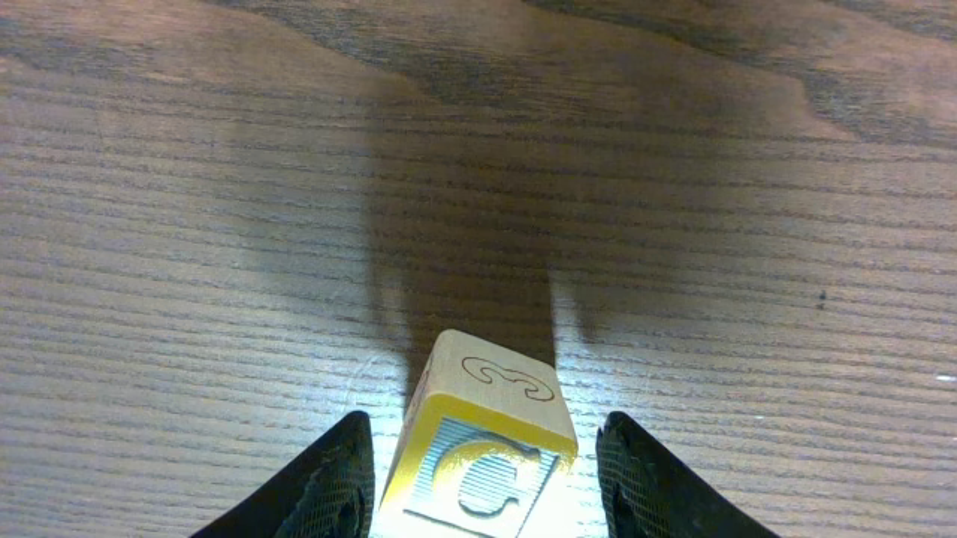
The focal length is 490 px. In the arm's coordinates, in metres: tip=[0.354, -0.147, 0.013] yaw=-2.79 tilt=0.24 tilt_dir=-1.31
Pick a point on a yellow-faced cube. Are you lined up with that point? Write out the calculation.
Yellow-faced cube: pixel (486, 449)
Going straight down, the gripper lands at: (477, 441)
Gap right in the picture ≈ 0.001 m
Gap up in the picture ≈ 0.004 m
Picture right, in the arm's axes = (cos(yaw), sin(yaw)) = (cos(-2.79), sin(-2.79)) = (-0.939, -0.344)
Picture up, in the arm's axes = (-sin(yaw), cos(yaw)) = (0.344, -0.939)
Move = gap right × picture right + gap up × picture up = 0.001 × (-0.939, -0.344) + 0.004 × (0.344, -0.939) = (0.000, -0.004) m
New position = tip + move = (0.354, -0.147) + (0.000, -0.004) = (0.354, -0.151) m
Distance to move = √(0.000² + (-0.004)²) = 0.004 m
Lined up (within 0.02 m)? 0.004 < 0.02, so yes
